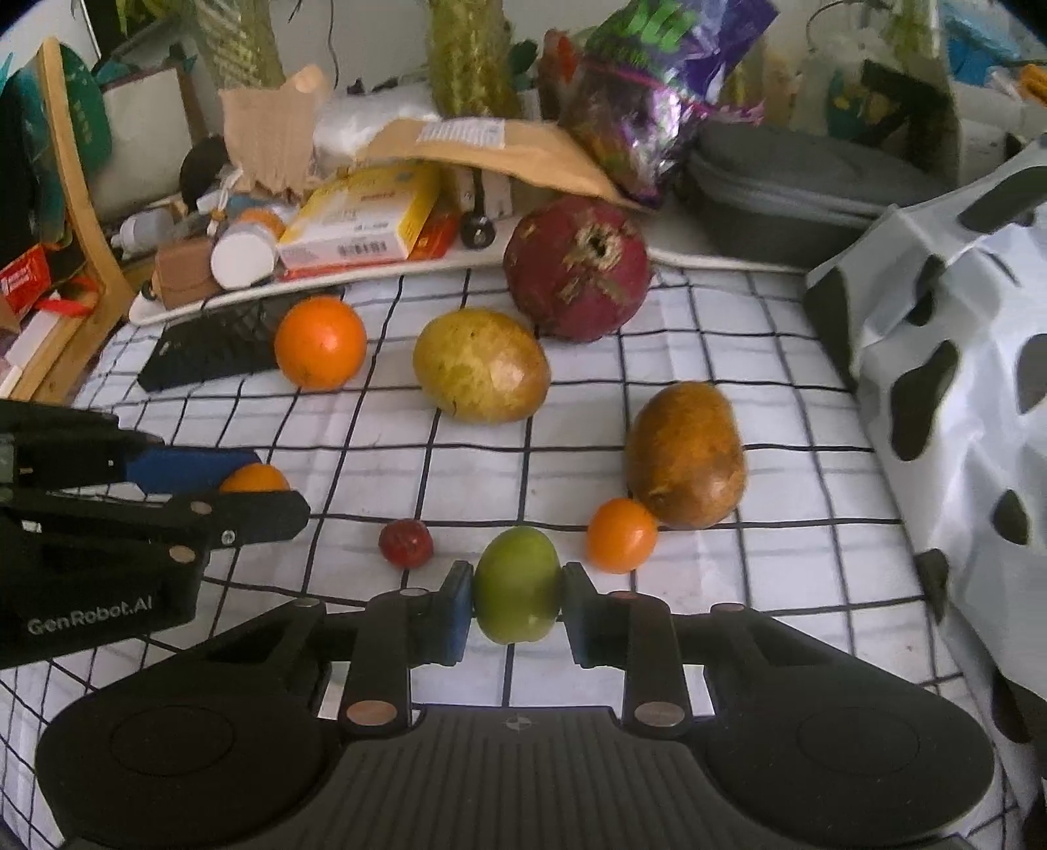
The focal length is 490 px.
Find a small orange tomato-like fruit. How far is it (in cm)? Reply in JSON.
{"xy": [620, 535], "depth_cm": 17.6}
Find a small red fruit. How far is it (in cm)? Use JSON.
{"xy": [406, 543], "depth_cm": 19.1}
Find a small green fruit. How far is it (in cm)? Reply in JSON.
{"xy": [517, 594], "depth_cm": 12.7}
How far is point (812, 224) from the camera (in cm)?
22.2
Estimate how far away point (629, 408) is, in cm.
23.0
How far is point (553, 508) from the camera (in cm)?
20.6
